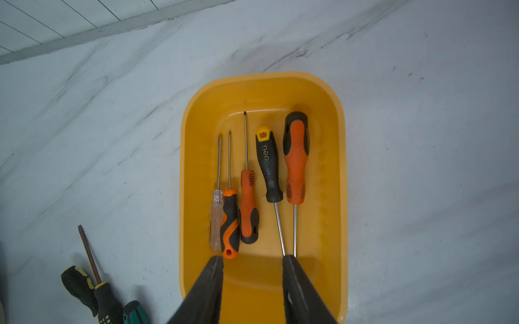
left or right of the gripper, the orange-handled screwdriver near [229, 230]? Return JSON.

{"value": "left"}

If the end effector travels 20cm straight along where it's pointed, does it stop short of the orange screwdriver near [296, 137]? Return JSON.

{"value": false}

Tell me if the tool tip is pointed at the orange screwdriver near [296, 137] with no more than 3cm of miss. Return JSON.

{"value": false}

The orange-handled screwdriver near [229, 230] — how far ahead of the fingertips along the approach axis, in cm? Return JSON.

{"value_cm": 10.0}

